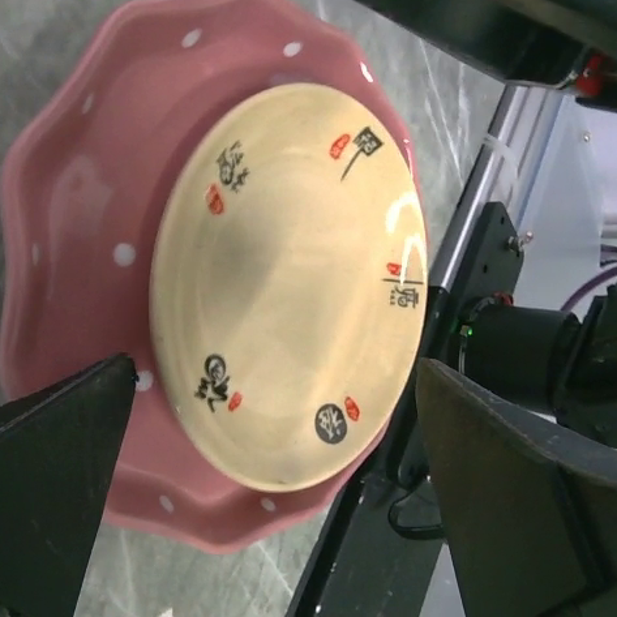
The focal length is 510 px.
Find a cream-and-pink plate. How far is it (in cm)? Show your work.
Position in the image: (287, 285)
Endpoints: (288, 85), (288, 491)
Size in pixels = 491 − 85 = 406 px
True size ≈ 14.5 cm
Distance = focal length × true size / size in pixels = 510 × 14.5 / 406 = 18.2 cm
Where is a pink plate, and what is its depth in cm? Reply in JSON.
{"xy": [90, 172], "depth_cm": 14.6}
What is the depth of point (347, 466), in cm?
22.3
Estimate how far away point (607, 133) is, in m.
0.488
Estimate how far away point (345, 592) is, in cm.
27.3
